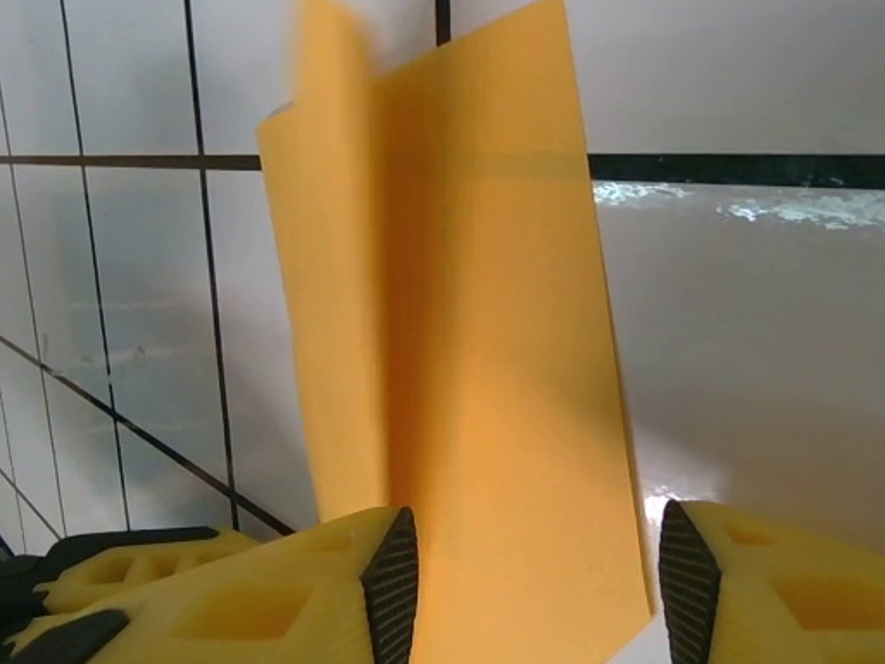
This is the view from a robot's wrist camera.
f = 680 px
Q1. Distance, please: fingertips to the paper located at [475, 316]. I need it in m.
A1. 0.045

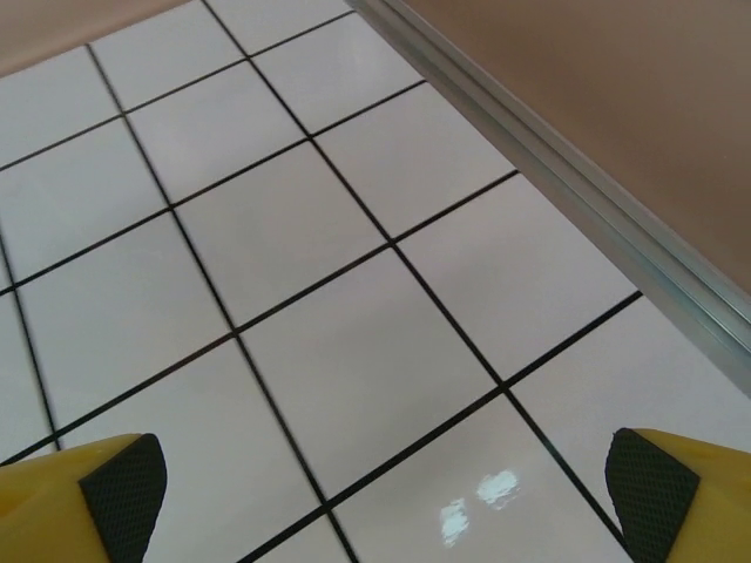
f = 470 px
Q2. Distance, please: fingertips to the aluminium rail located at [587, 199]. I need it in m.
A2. 0.233

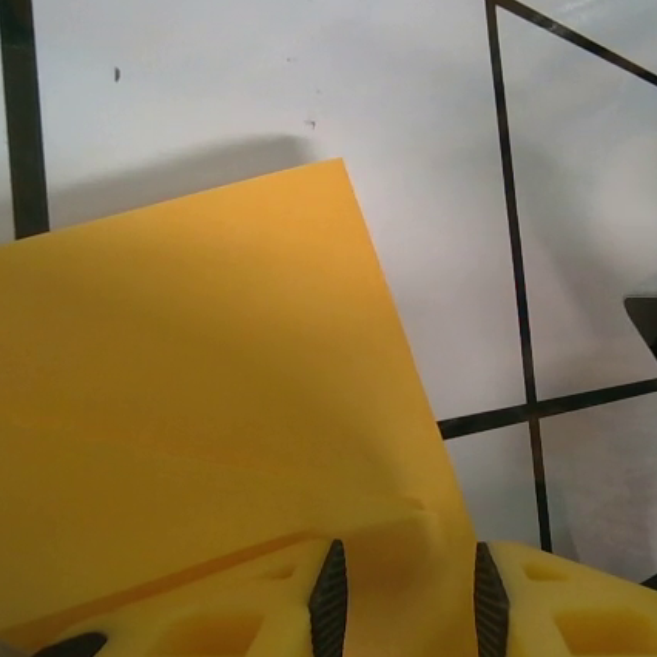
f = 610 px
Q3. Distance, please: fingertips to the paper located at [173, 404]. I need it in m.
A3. 0.043

